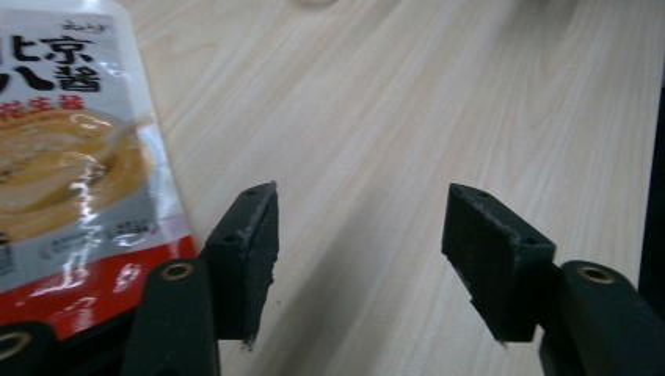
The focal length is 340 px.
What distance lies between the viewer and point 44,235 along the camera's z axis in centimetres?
11.3

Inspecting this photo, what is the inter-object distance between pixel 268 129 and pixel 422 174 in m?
0.08

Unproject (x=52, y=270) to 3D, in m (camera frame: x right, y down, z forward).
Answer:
(-0.091, 0.027, 0.110)

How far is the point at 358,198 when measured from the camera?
0.507 ft

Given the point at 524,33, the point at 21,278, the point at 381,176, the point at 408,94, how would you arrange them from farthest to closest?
the point at 524,33, the point at 408,94, the point at 381,176, the point at 21,278

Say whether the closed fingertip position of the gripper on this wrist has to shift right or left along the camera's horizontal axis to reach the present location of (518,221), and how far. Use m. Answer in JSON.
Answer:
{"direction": "right", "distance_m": 0.033}

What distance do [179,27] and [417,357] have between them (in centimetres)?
19.5

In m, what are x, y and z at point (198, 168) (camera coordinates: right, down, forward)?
(-0.059, -0.009, 0.150)

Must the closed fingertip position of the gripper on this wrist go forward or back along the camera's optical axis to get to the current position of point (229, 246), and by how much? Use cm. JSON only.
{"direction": "back", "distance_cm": 4.3}

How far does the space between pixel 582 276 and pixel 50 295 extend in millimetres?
145

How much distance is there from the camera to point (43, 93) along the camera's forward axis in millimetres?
135

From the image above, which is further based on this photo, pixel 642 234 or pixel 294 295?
pixel 642 234

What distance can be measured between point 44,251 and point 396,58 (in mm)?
181

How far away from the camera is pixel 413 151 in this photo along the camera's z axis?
16.9 cm

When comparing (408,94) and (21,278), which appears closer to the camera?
(21,278)

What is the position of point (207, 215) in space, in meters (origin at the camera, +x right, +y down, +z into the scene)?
(-0.052, 0.011, 0.142)

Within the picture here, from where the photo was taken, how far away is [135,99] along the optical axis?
15.3 centimetres

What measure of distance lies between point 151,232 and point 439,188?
125 mm

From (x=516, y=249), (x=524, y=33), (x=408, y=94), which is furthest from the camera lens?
(x=524, y=33)

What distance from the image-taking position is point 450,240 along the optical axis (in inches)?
3.82

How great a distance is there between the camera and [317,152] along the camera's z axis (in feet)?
0.53

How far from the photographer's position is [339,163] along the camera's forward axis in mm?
160

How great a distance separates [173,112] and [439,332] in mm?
152

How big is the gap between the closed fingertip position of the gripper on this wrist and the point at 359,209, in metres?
0.04

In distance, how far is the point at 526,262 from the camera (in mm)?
69

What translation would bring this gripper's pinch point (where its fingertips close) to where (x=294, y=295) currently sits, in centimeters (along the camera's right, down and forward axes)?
(-2.5, 3.5, 2.1)
